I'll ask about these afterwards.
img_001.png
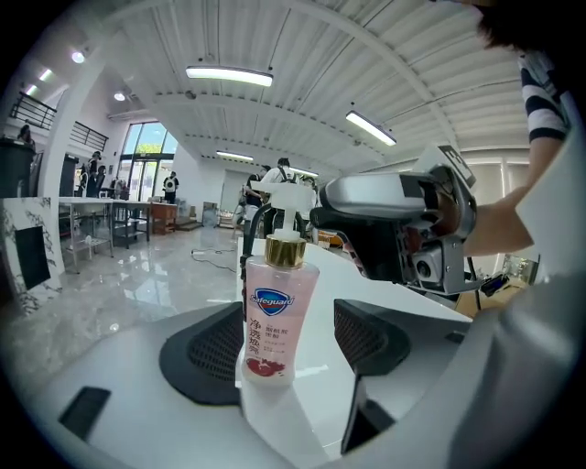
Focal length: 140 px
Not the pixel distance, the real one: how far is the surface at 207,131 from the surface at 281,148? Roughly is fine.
2.2 metres

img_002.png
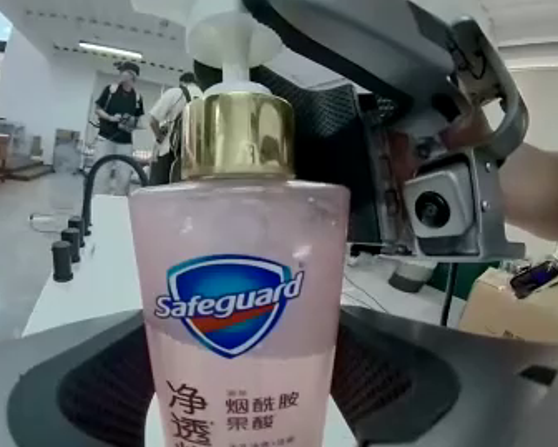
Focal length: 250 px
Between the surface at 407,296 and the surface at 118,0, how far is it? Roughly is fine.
4.9 metres

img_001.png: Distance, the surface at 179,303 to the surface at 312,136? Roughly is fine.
3.9 metres

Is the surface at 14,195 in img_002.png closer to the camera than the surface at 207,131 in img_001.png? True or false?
true

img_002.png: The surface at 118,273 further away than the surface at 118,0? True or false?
false

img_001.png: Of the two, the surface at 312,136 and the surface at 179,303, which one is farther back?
the surface at 312,136

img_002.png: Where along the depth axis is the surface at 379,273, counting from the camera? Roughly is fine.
2.6 metres

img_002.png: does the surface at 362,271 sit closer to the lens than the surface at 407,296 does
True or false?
false

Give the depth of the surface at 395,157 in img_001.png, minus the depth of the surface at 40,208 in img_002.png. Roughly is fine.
0.7 metres

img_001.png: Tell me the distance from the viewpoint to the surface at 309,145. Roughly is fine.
3.4 metres

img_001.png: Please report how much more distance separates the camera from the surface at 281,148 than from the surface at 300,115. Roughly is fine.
1.6 metres

